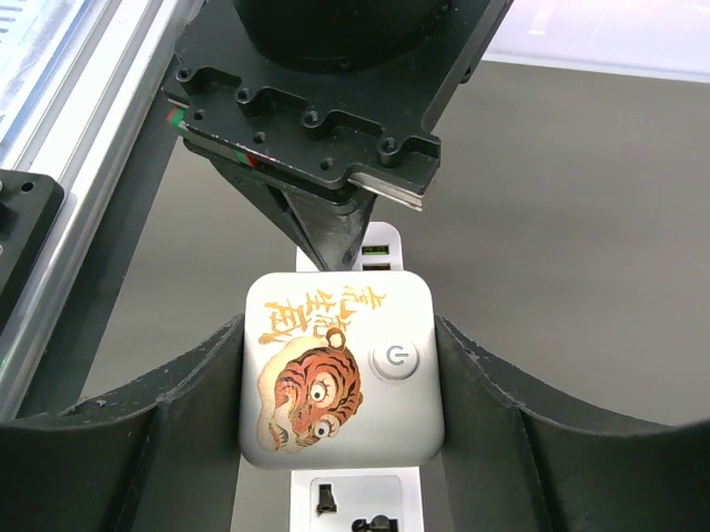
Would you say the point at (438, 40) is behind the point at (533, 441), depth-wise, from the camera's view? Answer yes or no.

Yes.

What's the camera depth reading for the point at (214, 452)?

Approximately 10.1 centimetres.

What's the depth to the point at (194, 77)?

Approximately 11.1 centimetres.

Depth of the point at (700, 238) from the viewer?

Approximately 23.9 centimetres.

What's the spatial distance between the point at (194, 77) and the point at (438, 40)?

Approximately 6.2 centimetres.

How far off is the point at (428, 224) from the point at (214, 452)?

Approximately 17.3 centimetres.

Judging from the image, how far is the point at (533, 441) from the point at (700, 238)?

Approximately 23.9 centimetres.

